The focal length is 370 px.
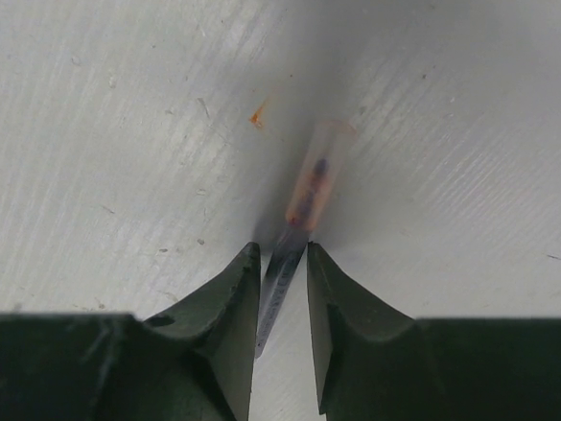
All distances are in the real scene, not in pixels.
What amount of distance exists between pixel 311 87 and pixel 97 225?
99 mm

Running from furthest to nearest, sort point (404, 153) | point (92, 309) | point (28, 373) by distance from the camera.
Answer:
point (92, 309)
point (404, 153)
point (28, 373)

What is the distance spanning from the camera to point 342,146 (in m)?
0.127

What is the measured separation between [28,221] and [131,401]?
0.472 feet

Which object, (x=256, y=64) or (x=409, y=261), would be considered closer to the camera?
(x=256, y=64)

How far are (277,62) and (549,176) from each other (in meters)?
0.103

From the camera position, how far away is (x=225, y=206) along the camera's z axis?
0.465 feet

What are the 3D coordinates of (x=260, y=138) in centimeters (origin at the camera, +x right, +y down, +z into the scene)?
(-0.7, -2.5, 12.7)

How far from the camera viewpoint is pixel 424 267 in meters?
0.152

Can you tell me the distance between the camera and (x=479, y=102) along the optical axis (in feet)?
0.384

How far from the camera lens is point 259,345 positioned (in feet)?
0.585

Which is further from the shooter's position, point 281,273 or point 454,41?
point 281,273

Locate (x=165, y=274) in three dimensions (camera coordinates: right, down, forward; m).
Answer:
(-0.049, 0.027, 0.161)

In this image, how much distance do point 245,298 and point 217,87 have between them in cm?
6.7

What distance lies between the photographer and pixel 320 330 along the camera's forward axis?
93 mm

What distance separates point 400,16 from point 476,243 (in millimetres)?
89

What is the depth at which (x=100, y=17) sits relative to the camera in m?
0.110

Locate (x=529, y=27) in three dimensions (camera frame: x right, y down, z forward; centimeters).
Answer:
(7.3, -5.3, 10.6)

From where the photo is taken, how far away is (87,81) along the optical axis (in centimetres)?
12.0

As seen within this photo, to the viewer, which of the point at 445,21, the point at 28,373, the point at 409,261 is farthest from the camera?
the point at 409,261

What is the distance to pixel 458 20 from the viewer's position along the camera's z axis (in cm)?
10.6

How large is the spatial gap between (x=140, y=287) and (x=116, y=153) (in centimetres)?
6.3

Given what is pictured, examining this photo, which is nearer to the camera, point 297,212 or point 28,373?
point 28,373
